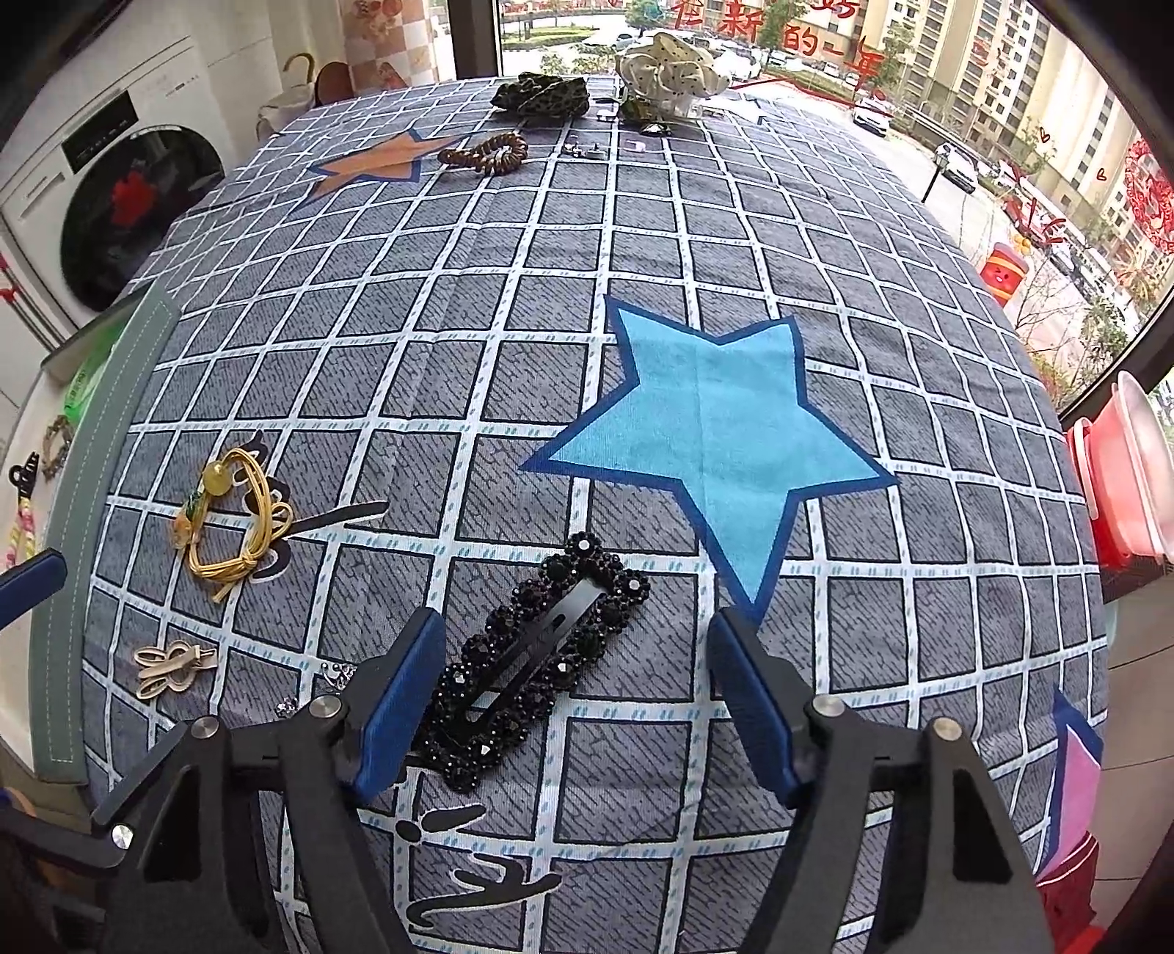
pixel of the black beaded hair clip:
x=538, y=661
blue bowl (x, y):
Not in this picture
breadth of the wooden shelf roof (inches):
Not in the image
checked tablecloth (x, y):
x=661, y=221
